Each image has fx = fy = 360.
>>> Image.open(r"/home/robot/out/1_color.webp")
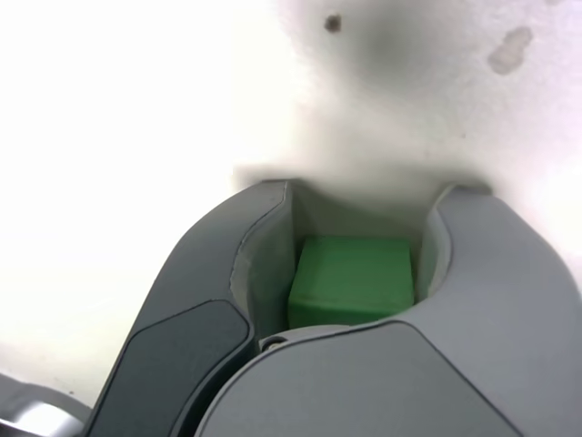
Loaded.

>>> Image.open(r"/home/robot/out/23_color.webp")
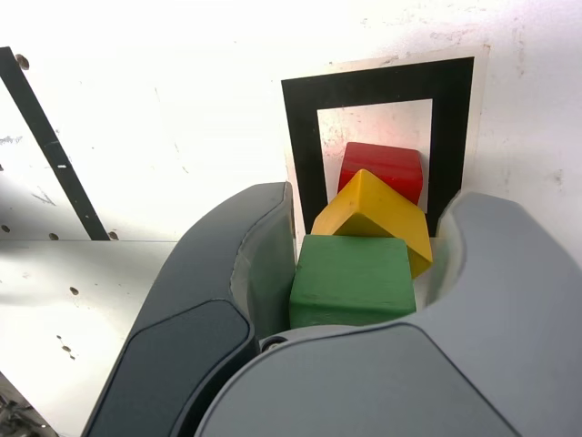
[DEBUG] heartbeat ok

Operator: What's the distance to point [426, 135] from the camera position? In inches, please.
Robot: About 7.7 inches.
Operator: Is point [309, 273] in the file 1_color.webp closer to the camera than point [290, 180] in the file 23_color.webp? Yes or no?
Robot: Yes.
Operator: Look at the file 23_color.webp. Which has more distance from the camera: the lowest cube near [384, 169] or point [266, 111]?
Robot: Point [266, 111].
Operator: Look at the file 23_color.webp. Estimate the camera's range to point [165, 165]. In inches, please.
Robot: About 9.6 inches.
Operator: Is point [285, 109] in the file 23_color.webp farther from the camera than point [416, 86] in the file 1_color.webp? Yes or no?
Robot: Yes.
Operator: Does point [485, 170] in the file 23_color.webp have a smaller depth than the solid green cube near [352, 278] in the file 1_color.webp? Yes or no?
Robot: No.
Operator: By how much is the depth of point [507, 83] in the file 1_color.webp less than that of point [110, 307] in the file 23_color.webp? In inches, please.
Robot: 9.8 inches.
